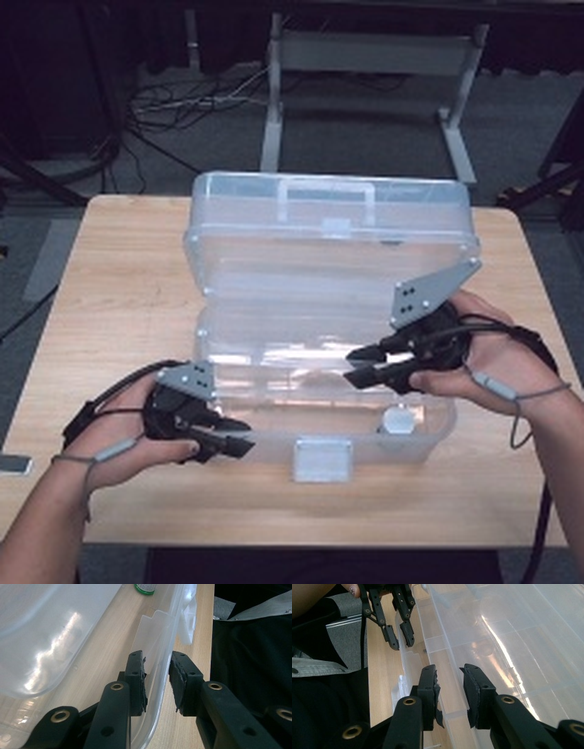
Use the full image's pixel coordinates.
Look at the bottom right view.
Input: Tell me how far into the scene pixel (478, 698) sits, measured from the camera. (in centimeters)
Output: 7.6 cm
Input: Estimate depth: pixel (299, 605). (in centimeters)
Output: 32.1 cm
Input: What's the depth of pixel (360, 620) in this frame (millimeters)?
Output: 1297 mm
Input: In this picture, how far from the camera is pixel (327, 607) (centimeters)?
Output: 36.7 cm
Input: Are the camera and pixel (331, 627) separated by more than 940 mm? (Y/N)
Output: Y
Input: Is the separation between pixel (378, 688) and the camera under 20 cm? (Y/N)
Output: N
